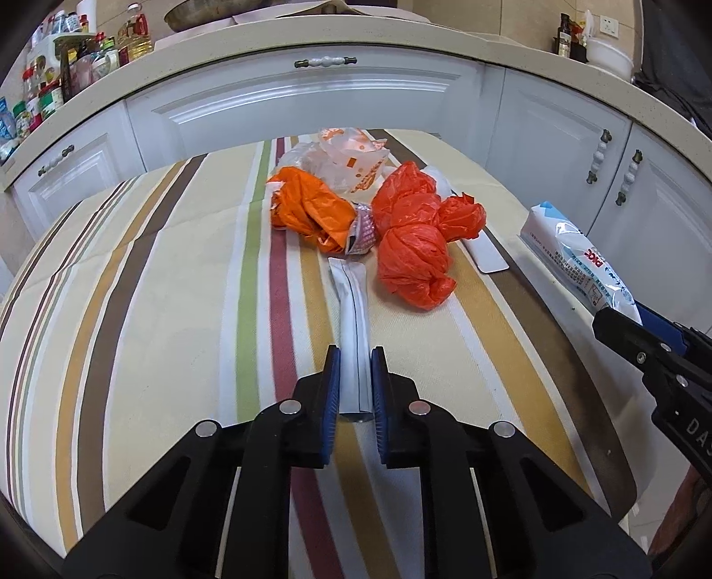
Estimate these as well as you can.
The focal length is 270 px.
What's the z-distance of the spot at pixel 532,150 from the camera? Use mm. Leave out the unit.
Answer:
481
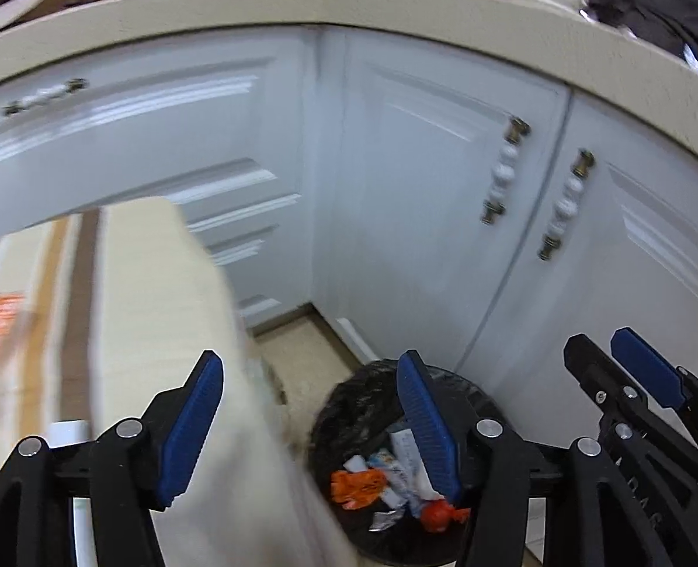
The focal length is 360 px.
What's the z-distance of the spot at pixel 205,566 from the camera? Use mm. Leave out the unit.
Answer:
111
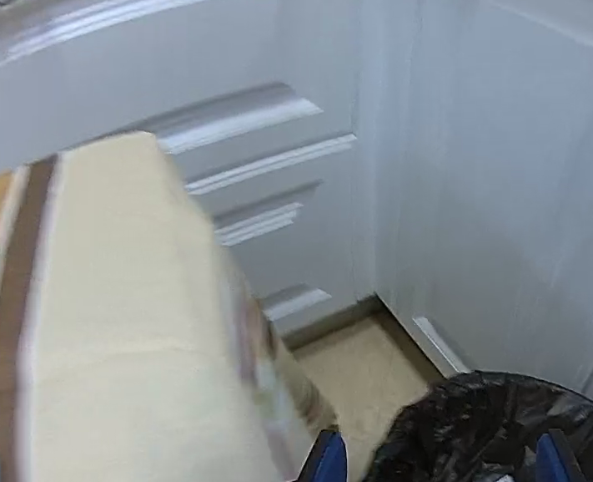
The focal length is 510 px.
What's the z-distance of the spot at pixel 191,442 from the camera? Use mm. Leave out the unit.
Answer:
167
